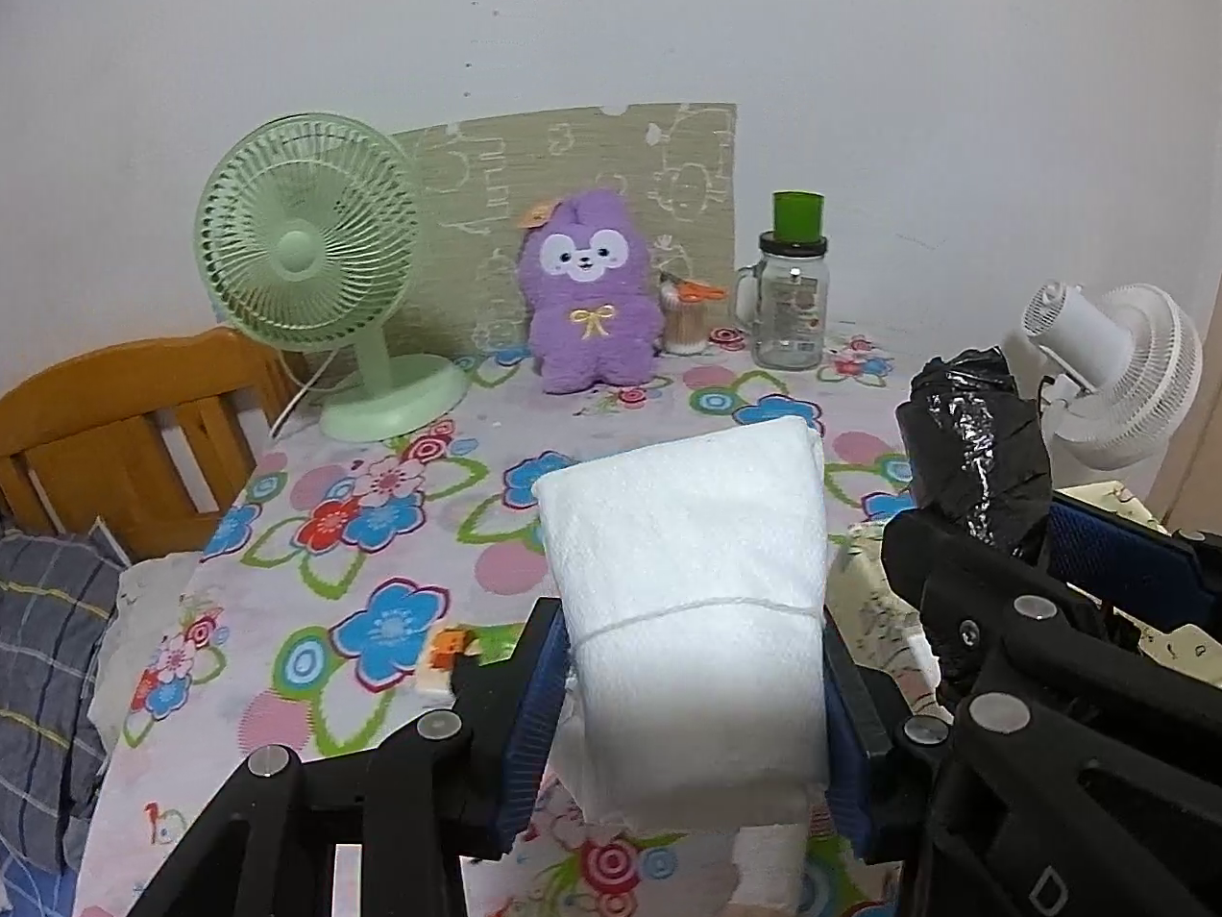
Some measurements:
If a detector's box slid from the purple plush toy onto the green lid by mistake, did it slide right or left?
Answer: Right
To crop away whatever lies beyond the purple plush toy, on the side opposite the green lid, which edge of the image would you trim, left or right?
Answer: Left
